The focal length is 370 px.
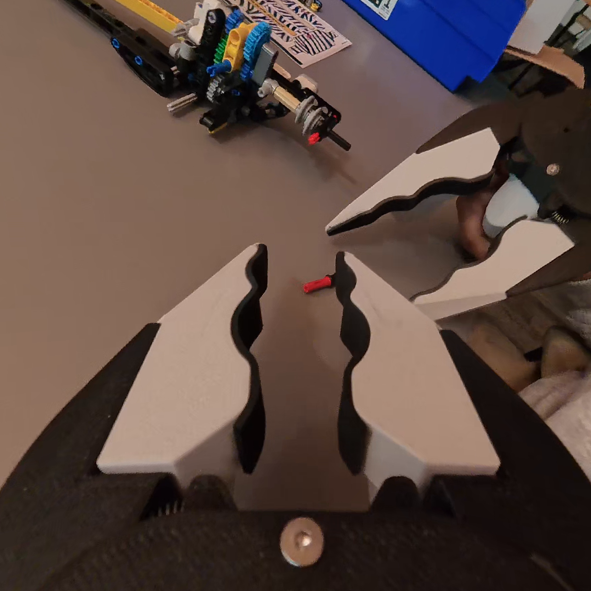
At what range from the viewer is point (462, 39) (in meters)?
0.391

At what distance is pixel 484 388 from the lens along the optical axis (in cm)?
7.6

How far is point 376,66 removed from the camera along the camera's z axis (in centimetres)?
38.3

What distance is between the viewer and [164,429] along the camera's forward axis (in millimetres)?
70

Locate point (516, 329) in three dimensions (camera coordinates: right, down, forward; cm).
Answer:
(16.5, 2.4, 26.7)

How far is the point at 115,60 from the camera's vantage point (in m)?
0.232

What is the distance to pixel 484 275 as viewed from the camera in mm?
179

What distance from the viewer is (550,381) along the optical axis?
24.0cm

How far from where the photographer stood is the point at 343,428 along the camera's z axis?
16.9 cm

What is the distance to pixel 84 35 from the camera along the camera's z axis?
9.10 inches
